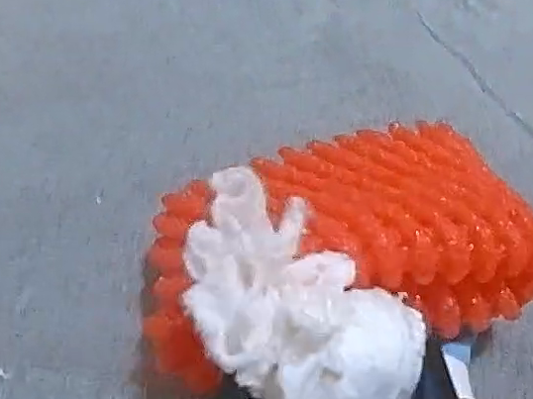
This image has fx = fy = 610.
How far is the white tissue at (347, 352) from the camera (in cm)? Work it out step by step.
Real size ≈ 3.3 cm
Edge pixels: (250, 390), (423, 323)
Size in the image = √((423 - 250)² + (390 - 323)²) = 186 px
Distance = focal length × real size / size in the image = 610 × 3.3 / 186 = 10.8 cm
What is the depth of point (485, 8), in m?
0.35
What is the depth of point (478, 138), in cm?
26.4
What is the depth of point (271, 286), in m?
0.11
